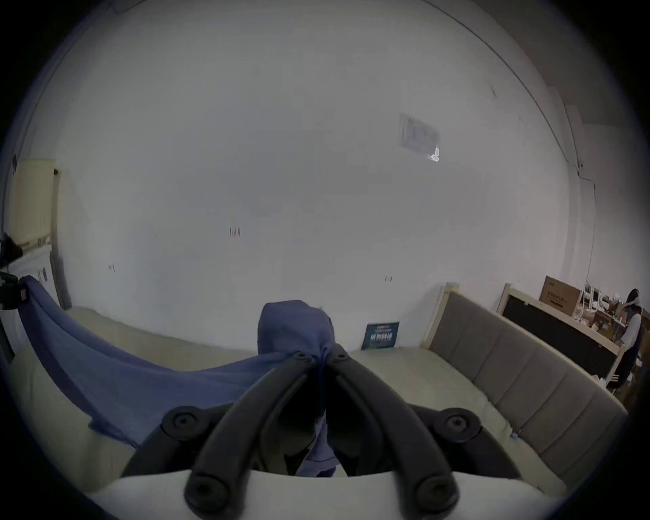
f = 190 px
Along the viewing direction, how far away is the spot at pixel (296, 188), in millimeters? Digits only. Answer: 601
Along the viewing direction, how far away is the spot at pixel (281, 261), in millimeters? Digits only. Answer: 650
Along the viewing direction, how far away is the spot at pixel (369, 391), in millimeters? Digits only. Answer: 62
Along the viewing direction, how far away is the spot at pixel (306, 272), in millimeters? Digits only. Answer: 677
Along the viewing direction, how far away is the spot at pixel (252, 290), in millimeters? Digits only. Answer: 653
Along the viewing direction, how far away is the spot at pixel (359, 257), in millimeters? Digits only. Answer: 704
